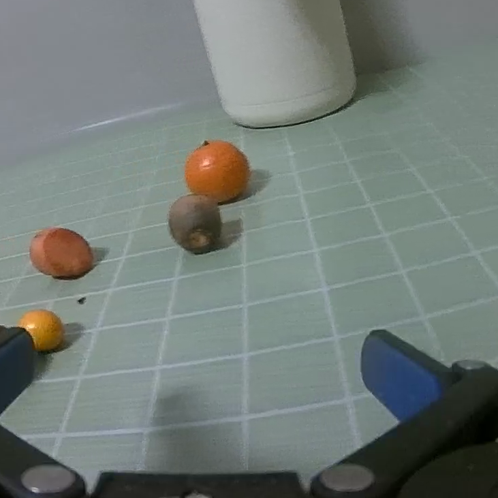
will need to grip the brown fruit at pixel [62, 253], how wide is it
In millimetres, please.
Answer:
37 mm
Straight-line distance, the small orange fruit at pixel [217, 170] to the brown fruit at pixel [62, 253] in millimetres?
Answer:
107 mm
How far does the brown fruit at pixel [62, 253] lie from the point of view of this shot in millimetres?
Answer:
288 mm
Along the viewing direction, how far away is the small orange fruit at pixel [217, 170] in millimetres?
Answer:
314 mm
